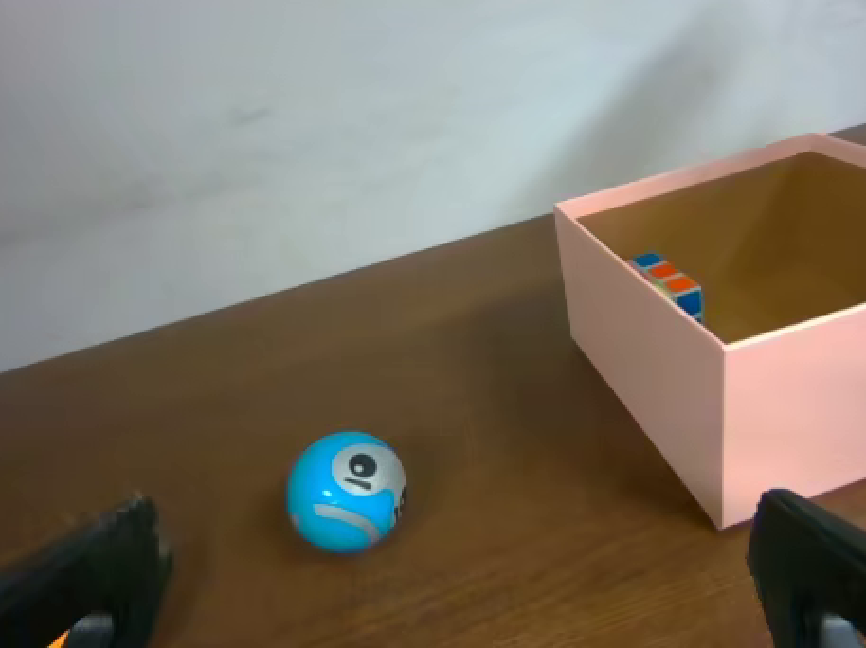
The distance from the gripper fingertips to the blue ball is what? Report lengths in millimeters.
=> approximately 204 mm
